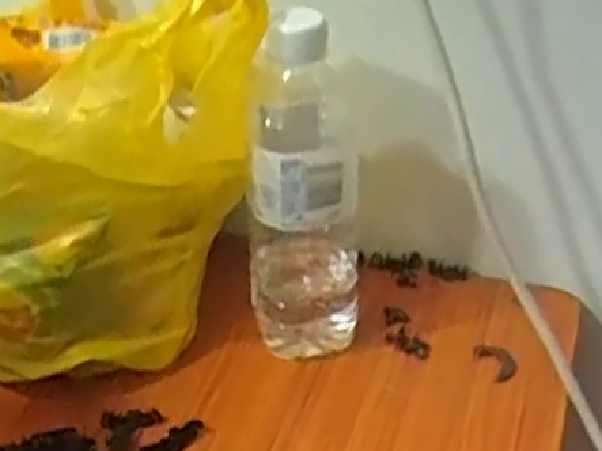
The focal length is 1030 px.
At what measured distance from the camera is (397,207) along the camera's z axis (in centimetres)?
75.3

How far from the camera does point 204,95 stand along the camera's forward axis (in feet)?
1.96

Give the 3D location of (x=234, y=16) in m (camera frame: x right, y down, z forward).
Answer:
(-0.036, -0.113, 0.563)

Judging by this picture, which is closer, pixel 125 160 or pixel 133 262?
pixel 125 160

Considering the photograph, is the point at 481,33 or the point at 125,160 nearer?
the point at 125,160

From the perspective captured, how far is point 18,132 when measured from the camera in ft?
1.68

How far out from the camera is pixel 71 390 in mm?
632

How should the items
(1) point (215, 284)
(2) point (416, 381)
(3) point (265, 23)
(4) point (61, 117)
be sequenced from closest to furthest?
(4) point (61, 117), (3) point (265, 23), (2) point (416, 381), (1) point (215, 284)

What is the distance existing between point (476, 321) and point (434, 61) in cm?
17.3

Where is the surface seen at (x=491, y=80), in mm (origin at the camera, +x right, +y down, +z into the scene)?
(127, -96, 698)

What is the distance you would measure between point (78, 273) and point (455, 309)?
245 mm

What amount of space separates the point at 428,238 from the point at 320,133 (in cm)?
15.7

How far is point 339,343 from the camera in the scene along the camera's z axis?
0.67 meters

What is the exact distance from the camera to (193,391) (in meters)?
0.63

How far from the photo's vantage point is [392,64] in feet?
2.11

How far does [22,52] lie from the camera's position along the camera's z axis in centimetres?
60.9

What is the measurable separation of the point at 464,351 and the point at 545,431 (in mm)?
70

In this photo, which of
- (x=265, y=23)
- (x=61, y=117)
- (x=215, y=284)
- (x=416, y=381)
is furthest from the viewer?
(x=215, y=284)

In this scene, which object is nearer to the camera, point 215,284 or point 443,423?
point 443,423

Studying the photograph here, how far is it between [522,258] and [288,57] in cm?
23.9

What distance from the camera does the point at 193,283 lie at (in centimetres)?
67.3

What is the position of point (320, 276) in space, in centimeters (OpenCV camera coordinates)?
(1.2, 3.4, 67.7)

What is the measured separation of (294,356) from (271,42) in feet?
0.66
